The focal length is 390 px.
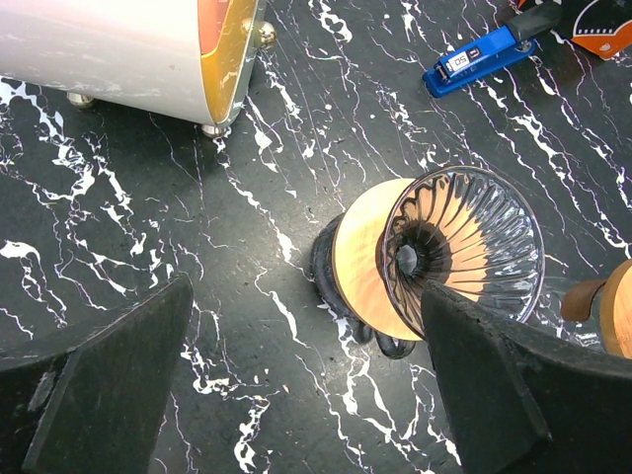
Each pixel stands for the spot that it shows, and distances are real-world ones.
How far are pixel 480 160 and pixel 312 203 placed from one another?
0.198 m

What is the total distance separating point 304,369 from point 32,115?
1.151 feet

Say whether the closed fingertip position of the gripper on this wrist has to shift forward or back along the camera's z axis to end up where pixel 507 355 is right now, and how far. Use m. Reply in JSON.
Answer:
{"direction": "back", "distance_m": 0.065}

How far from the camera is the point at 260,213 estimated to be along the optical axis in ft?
1.247

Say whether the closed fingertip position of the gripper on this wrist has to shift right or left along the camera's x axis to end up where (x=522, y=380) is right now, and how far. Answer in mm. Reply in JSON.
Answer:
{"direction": "right", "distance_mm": 45}

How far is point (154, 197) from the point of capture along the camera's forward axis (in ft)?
1.201

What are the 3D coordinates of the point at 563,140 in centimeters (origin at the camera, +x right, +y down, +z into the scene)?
(30.0, -11.6, 45.1)

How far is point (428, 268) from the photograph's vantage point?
0.961 feet

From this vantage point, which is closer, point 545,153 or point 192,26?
point 192,26

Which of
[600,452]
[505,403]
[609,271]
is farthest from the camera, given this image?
[609,271]

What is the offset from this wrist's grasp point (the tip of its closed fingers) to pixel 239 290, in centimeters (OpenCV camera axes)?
(-6.4, 2.9, 21.6)

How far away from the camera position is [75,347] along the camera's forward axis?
0.079 meters

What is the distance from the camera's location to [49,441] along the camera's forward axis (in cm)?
7.0

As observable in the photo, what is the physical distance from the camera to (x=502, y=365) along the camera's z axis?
86mm

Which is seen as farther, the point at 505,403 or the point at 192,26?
the point at 192,26

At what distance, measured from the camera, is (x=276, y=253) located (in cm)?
37.7

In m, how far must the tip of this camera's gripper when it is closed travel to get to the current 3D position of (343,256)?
0.131

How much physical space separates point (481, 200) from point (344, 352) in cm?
19.8

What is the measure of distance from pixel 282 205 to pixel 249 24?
16.1 centimetres

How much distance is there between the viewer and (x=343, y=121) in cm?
40.9

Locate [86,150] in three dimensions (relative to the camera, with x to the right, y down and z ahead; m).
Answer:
(-0.210, -0.084, 0.362)

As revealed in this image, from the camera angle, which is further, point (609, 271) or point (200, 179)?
point (609, 271)

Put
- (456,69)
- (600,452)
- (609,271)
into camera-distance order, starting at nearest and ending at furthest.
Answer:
(600,452) < (456,69) < (609,271)

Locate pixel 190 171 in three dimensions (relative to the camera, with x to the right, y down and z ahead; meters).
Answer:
(-0.115, -0.066, 0.375)

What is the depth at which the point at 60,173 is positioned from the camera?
1.167 ft

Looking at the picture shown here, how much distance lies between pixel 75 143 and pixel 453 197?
1.113ft

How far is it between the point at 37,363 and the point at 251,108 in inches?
14.29
